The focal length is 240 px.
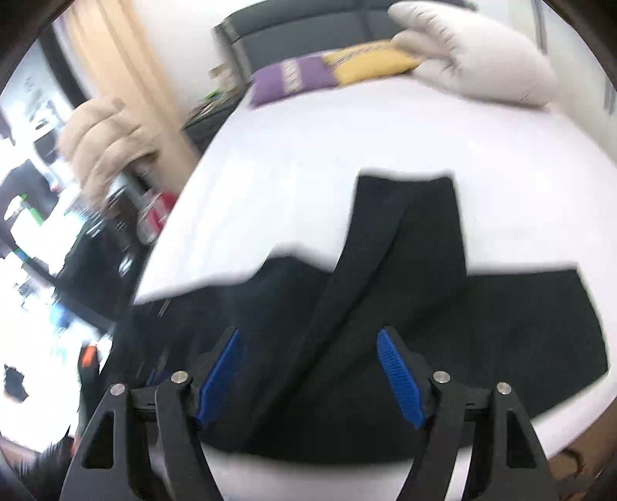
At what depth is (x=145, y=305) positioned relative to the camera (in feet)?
1.104

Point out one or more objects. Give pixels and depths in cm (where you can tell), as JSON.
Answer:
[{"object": "yellow cushion", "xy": [370, 62]}, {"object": "white quilted pillow", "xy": [478, 58]}, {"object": "purple cushion", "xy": [293, 79], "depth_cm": 77.0}]

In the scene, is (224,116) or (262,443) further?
(224,116)

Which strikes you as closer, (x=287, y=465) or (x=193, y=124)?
(x=287, y=465)

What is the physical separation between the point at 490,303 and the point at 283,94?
3.337 feet

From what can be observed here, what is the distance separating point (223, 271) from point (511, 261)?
43.0 cm

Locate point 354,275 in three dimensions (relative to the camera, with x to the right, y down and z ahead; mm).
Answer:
(50, 9, 251)

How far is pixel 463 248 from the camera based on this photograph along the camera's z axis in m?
0.257

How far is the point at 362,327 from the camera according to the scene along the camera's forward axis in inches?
8.87

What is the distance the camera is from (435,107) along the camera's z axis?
0.536m

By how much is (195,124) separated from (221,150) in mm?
1105

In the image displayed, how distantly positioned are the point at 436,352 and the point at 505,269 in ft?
0.538

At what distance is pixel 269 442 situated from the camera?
19.2 centimetres

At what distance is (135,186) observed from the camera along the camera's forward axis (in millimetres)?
1077

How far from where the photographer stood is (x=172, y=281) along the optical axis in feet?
1.265

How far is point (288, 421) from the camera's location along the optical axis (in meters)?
0.203

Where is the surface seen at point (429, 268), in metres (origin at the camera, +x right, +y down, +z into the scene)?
(0.138, 0.002, 0.247)

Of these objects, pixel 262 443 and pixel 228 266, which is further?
pixel 228 266
